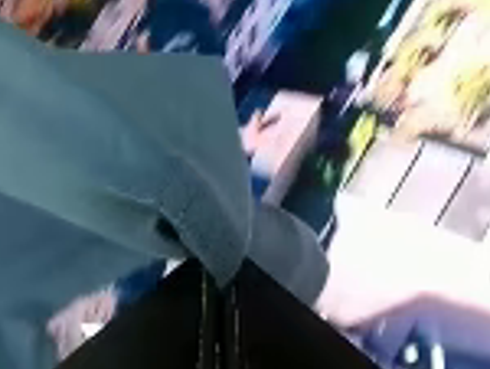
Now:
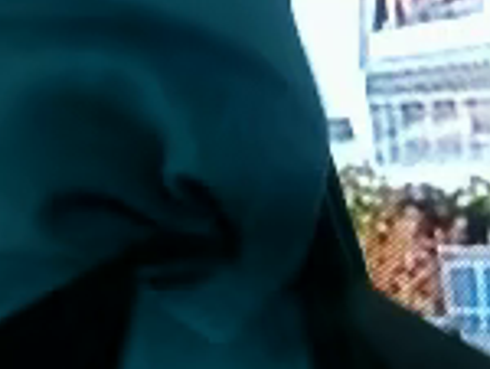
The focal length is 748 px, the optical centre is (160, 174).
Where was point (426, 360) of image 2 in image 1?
on the gripper
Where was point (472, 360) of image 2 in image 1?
on the gripper
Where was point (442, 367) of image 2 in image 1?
on the gripper
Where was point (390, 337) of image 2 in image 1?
on the gripper
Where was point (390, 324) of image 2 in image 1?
on the gripper
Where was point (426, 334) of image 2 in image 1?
on the gripper
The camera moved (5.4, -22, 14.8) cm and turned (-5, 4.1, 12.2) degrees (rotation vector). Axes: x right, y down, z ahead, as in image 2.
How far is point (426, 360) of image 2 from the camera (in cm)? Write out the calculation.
In image 1: it moves with the camera, so can't triangulate
Estimated depth ≈ 11.7 cm
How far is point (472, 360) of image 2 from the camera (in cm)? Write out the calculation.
In image 1: it moves with the camera, so can't triangulate
Estimated depth ≈ 11.6 cm
